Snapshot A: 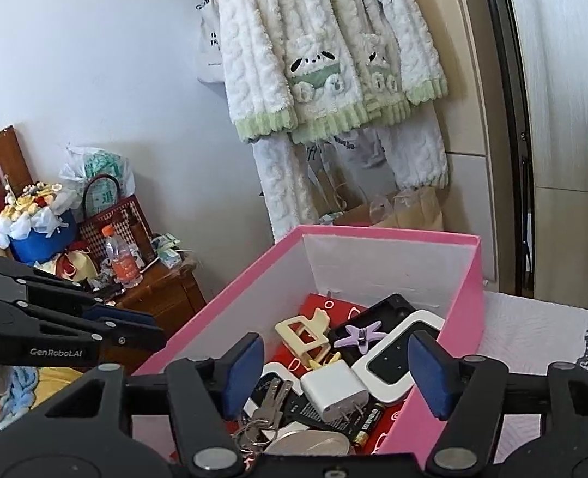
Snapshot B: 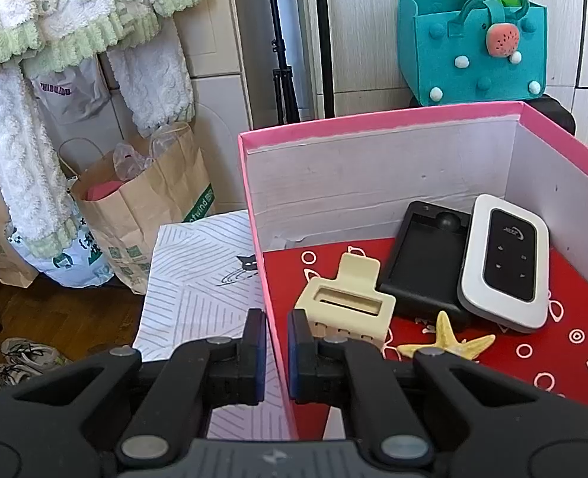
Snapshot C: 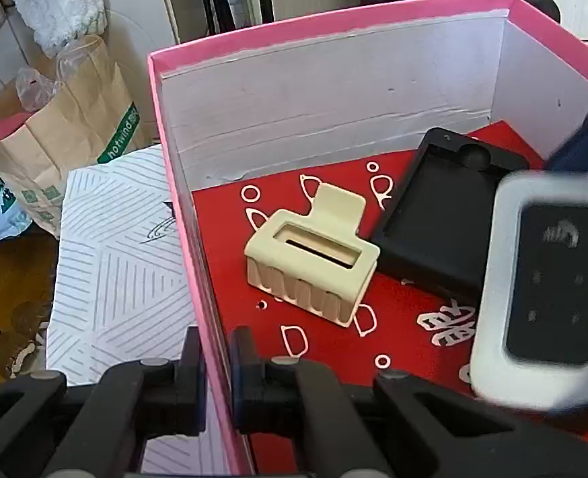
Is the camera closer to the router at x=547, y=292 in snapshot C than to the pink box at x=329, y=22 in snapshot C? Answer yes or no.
yes
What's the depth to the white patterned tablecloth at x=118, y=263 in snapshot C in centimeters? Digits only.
26.9
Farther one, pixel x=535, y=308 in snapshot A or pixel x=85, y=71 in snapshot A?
pixel x=85, y=71 in snapshot A
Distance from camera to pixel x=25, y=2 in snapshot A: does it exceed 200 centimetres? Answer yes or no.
no
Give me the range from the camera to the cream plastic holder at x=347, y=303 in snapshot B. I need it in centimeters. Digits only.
24.7
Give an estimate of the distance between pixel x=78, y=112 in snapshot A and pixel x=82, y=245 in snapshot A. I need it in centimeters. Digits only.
43.7
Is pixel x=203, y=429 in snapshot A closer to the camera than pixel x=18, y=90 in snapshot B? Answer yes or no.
yes
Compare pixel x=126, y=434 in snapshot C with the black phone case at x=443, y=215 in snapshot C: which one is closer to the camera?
pixel x=126, y=434 in snapshot C
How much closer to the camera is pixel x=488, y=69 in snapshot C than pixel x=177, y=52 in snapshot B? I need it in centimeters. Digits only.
68.3
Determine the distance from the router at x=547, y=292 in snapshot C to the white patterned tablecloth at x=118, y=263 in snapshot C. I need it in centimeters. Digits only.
21.7
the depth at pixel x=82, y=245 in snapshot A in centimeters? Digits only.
109.6
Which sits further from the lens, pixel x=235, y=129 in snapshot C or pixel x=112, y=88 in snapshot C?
pixel x=112, y=88 in snapshot C
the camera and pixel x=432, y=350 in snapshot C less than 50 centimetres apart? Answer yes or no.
yes
